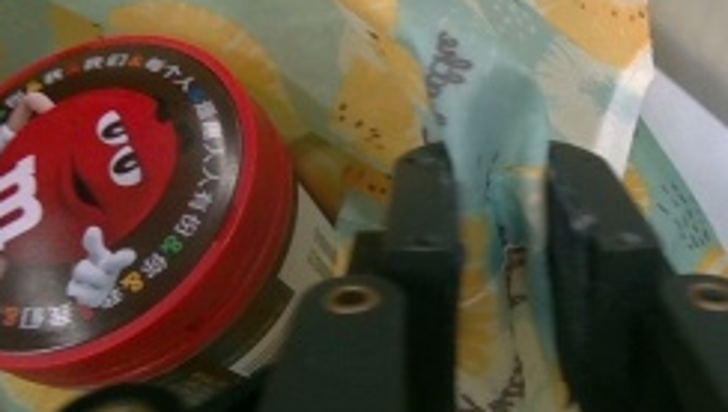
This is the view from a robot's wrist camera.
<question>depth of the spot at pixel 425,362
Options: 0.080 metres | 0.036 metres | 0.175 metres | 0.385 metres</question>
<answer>0.080 metres</answer>
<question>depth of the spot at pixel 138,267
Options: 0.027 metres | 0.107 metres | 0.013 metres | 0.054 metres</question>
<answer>0.107 metres</answer>
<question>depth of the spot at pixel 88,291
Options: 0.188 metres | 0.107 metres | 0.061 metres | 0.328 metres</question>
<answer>0.107 metres</answer>
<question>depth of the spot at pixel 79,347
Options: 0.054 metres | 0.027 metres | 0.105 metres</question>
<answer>0.105 metres</answer>
